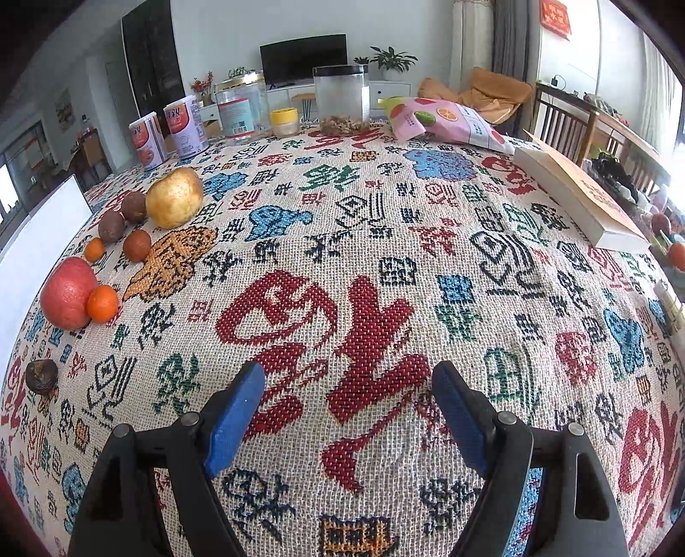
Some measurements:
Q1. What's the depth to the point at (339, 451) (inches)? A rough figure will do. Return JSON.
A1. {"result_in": 4}

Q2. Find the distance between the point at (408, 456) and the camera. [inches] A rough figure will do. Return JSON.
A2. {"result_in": 4}

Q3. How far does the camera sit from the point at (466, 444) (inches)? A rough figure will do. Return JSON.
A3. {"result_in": 3}

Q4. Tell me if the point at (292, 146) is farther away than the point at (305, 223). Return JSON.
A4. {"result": true}

